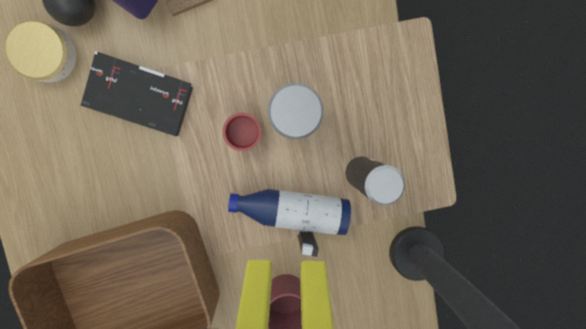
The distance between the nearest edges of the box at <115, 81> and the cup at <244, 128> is 6.7 cm.
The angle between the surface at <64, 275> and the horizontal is 0°.
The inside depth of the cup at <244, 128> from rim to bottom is 3.2 cm.
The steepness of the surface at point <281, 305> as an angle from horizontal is 0°.
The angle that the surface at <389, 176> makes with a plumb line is 90°.
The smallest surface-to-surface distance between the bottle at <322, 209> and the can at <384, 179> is 2.1 cm.
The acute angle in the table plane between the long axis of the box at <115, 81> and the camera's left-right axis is 19°.
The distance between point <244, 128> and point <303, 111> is 13.4 cm.
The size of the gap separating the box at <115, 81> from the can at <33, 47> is 2.9 cm.
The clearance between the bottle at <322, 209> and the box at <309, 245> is 0.7 cm.
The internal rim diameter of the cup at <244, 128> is 4.9 cm.
